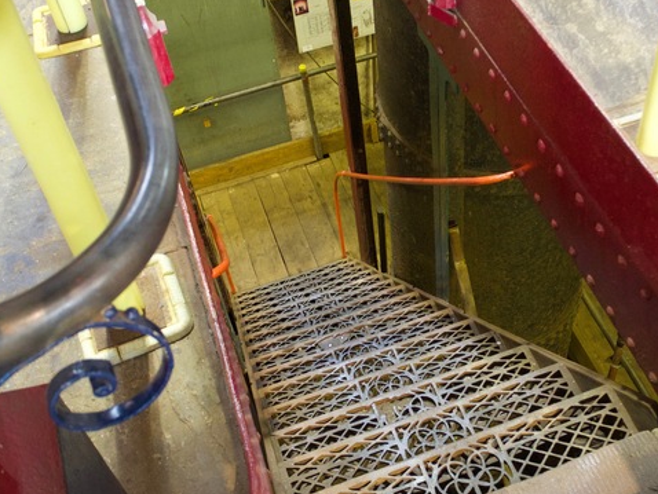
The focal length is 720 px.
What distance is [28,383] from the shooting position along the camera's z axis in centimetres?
230

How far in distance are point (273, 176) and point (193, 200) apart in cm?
501

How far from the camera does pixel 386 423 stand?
9.71ft

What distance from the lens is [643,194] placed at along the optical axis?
5.85 ft

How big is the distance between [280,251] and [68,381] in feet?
23.8

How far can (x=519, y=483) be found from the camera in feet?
7.43

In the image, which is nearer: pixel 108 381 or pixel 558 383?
pixel 108 381

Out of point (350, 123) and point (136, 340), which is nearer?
point (136, 340)

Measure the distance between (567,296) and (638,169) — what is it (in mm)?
3696

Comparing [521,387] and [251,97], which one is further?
[251,97]

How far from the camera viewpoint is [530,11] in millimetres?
2406

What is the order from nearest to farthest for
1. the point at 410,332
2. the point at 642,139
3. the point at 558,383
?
the point at 642,139
the point at 558,383
the point at 410,332

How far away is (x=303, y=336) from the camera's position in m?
4.24

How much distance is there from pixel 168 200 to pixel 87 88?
2.41m

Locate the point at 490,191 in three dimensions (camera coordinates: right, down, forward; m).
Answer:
(1.03, -0.35, 4.52)

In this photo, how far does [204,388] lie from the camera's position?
2.28 meters

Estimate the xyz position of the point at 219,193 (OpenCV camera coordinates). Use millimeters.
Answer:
(-1283, -642, 8677)

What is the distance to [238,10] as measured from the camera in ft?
23.3

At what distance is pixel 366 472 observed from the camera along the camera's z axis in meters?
2.71

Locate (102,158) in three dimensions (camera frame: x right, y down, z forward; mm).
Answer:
(-831, -328, 2738)

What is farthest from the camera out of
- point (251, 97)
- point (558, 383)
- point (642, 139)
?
point (251, 97)

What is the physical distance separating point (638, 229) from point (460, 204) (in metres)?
3.10

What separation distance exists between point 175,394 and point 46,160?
0.87m
